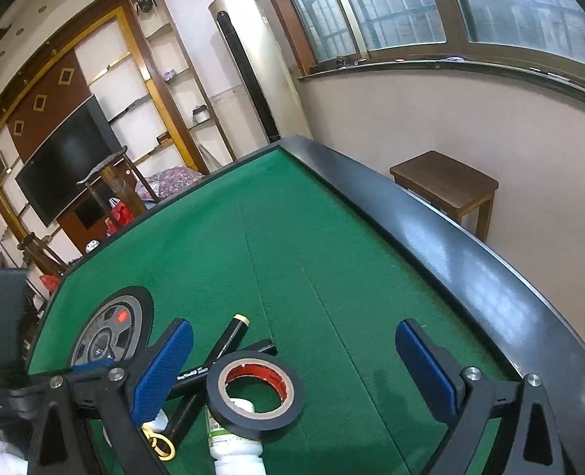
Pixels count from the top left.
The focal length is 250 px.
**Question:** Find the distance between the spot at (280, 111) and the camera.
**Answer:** 165 cm.

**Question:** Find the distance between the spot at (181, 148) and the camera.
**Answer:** 186 cm.

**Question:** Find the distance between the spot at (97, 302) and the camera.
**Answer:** 35 cm.

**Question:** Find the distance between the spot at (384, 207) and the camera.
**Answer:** 26 cm.

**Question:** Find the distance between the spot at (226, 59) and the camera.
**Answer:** 164 cm.

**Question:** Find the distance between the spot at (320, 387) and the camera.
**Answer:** 14 cm.

